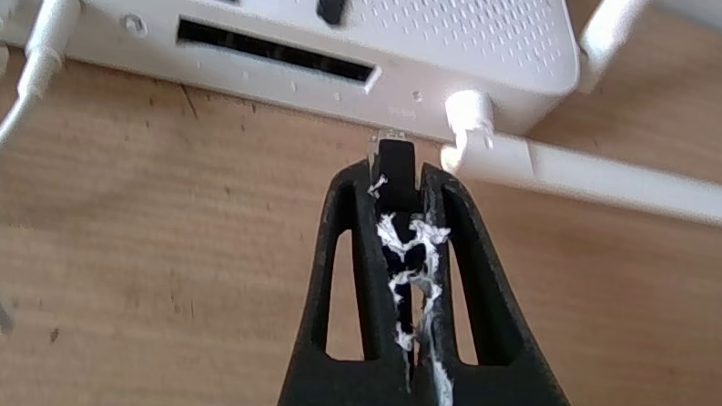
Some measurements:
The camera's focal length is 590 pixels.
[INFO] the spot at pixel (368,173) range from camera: 11.9 centimeters
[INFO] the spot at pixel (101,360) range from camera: 13.6 centimeters
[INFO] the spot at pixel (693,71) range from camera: 27.8 centimeters
